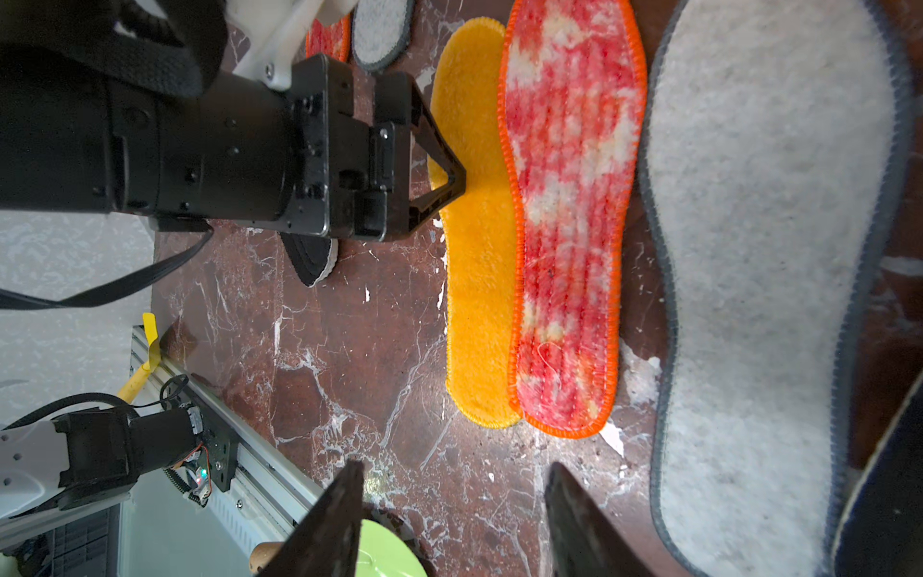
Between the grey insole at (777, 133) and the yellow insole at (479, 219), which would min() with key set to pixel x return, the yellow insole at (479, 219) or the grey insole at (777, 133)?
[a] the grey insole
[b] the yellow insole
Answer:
[b] the yellow insole
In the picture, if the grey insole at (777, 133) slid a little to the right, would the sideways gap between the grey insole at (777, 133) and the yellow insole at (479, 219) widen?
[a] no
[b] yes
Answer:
[b] yes
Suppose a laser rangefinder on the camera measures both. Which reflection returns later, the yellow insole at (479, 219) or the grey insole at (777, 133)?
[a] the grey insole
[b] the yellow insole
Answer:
[b] the yellow insole
